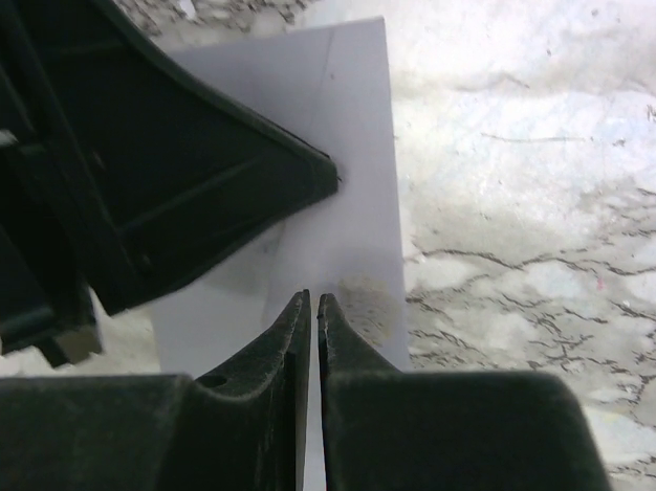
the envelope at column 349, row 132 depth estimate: 157 millimeters.
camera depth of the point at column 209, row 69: 160 millimeters.
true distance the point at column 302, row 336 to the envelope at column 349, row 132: 86 millimeters.
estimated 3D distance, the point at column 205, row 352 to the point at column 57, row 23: 136 millimeters.
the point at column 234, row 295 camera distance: 175 millimeters.
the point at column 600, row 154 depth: 145 millimeters.
